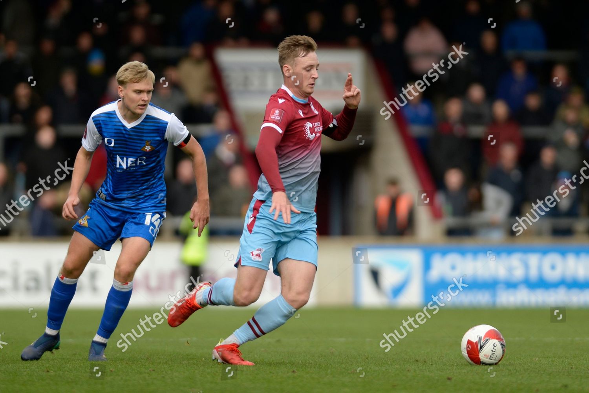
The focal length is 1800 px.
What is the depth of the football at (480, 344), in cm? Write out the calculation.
Opposite edges: (461, 344), (505, 344)
Actual size ≈ 32.5 cm
Size in pixels = 505 − 461 = 44 px
Distance from the camera = focal length × actual size / size in pixels = 1800 × 32.5 / 44 = 1329.5 cm
